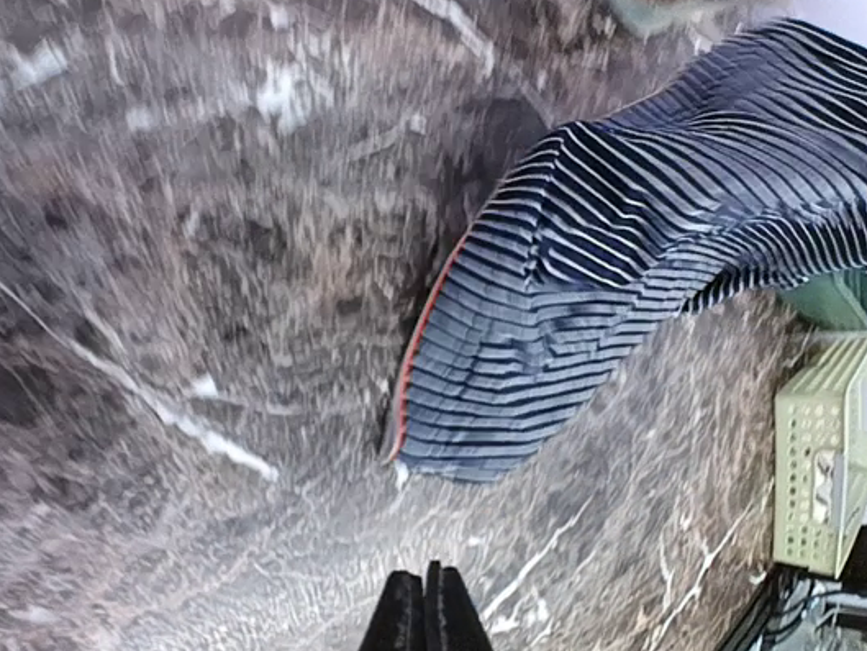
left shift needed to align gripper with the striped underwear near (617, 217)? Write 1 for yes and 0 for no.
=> 0
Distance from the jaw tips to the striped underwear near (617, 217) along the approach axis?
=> Around 12.8 centimeters forward.
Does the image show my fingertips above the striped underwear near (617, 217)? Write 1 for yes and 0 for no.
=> 0.
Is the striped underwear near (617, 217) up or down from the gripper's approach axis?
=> Go up.
